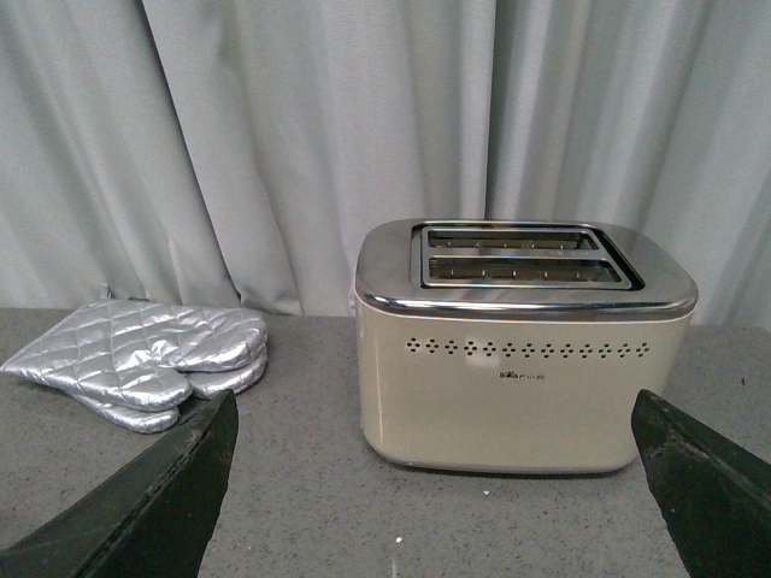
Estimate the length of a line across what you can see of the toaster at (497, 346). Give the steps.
True size ≈ 23.0 cm
Opposite edges: (358, 344), (677, 349)
Size in the image = √((677 - 358)² + (349 - 344)²) = 319 px
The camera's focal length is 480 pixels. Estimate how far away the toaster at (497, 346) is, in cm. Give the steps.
Depth = focal length × true size / size in the image = 480 × 23.0 / 319 = 34.6 cm
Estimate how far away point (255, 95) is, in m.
0.512
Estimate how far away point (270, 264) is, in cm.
59.9
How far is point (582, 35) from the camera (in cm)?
47.4
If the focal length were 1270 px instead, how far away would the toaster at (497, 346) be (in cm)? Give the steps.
Depth = focal length × true size / size in the image = 1270 × 23.0 / 319 = 91.6 cm
